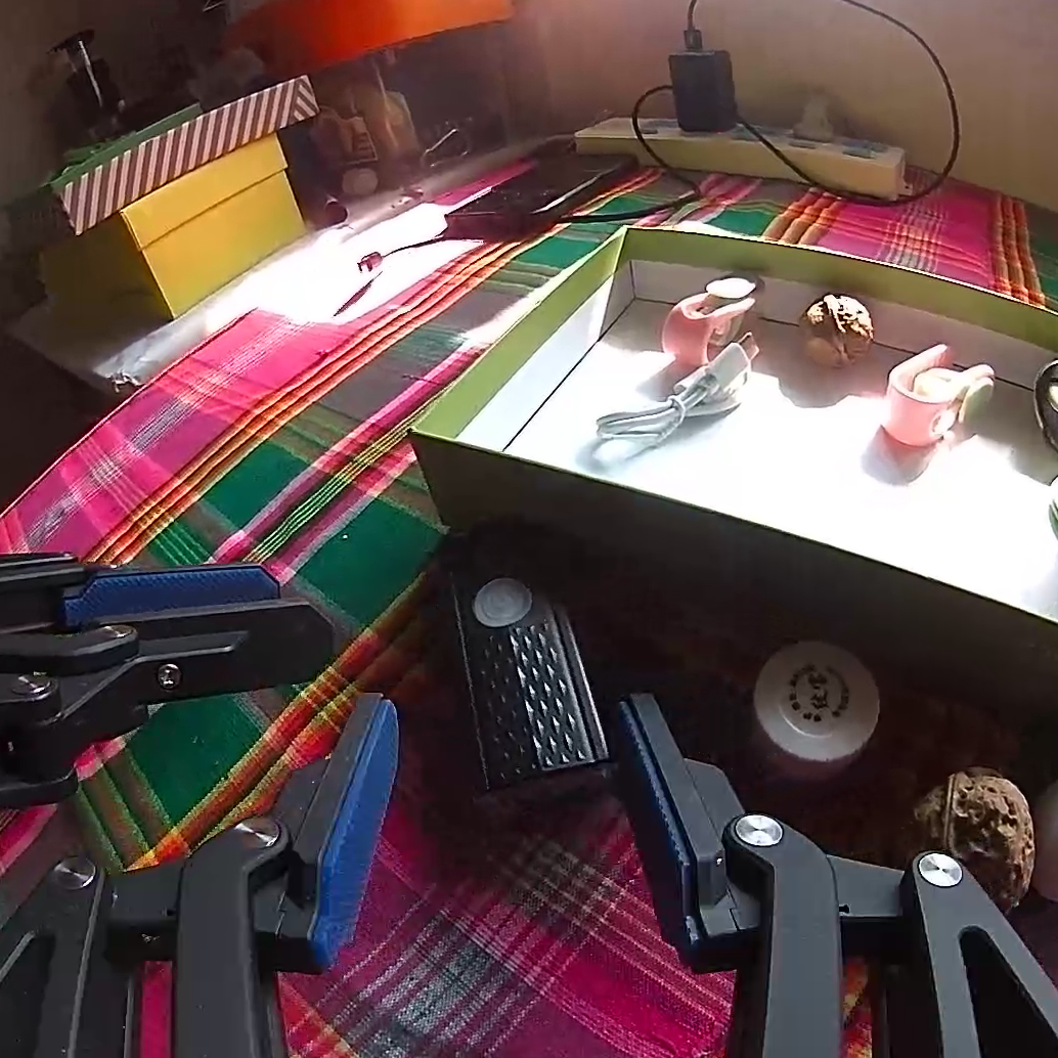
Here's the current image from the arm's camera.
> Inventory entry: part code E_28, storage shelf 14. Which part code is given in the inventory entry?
E_28
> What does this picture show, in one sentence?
It shows a robotic gripper over a plaid-covered table with an open box and assorted small objects.
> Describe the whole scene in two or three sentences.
Black gripper jaws with blue pads reach over a table covered by a colourful plaid cloth. An open green box with a white inside holds two pink items, a walnut and a bundled cable, while a black textured object, a round white item and another walnut lie in the shade in front of it. Behind are a yellow box with a striped lid and a power strip with a black adapter plugged in.
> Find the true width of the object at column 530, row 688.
Roughly 2.3 centimetres.
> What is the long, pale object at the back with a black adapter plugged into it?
It is a power strip.
